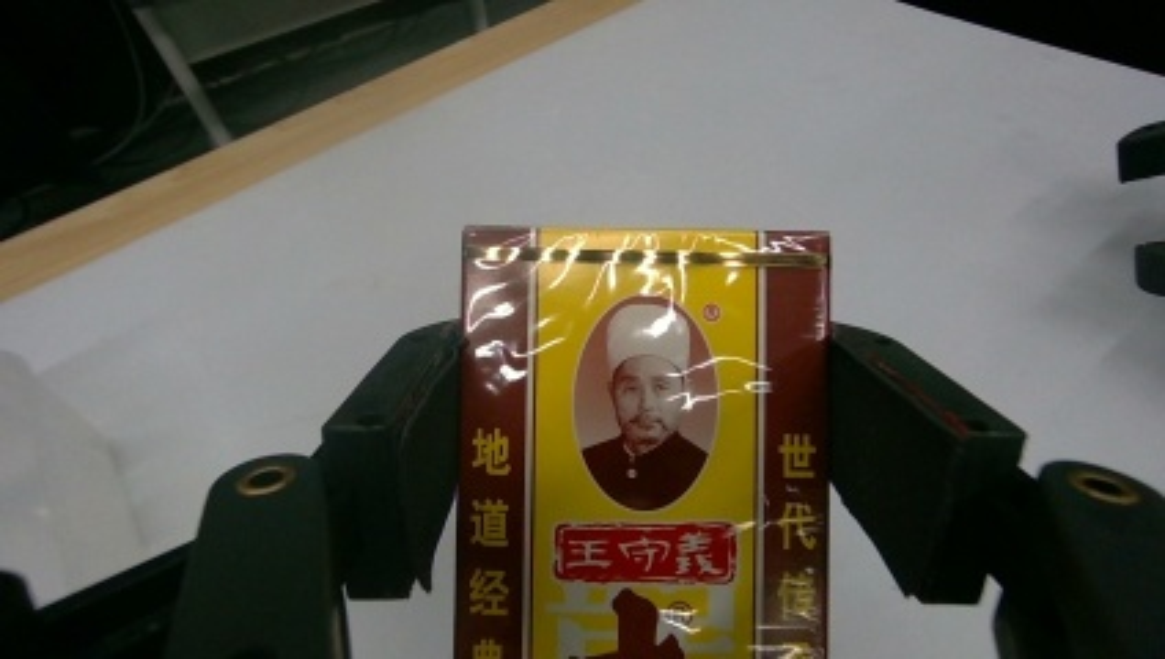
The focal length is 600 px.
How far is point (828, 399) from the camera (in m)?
0.09
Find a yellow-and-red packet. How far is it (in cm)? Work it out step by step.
Pixel: (644, 490)
Endpoints: (463, 442), (826, 445)
Span in pixels = √((826 - 463)² + (445 - 442)²) = 363 px
True span ≈ 5.5 cm
Depth = focal length × true span / span in pixels = 600 × 5.5 / 363 = 9.1 cm
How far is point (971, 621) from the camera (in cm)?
17.9
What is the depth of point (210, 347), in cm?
26.5
